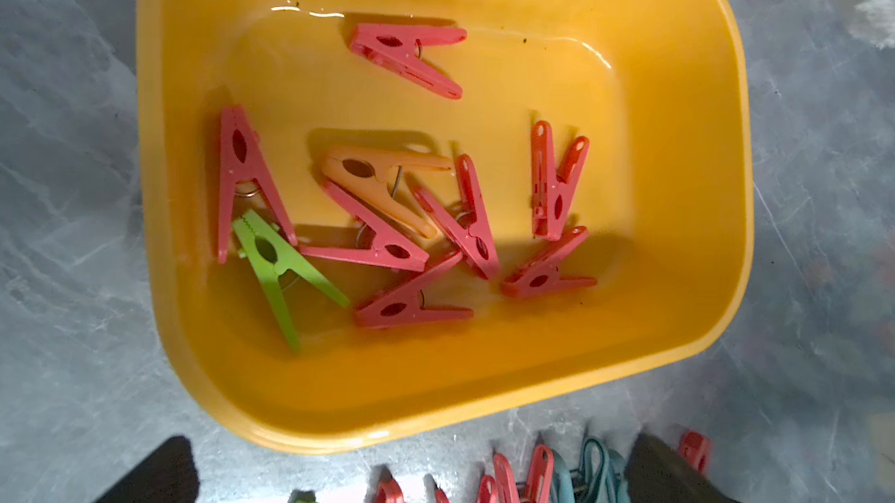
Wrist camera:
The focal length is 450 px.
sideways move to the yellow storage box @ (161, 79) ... Left: 2.7 in.
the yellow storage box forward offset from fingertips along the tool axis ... 2.3 in.
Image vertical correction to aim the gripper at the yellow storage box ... Up.
